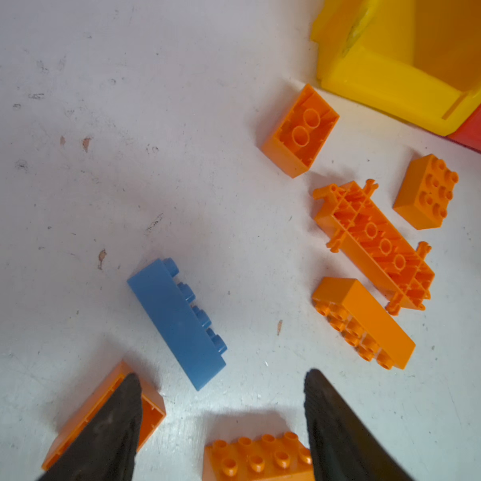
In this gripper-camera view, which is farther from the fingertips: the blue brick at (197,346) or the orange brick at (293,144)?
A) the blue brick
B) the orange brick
B
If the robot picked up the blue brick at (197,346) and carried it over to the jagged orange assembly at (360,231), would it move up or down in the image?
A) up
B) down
A
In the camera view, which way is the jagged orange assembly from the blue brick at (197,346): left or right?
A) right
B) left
A
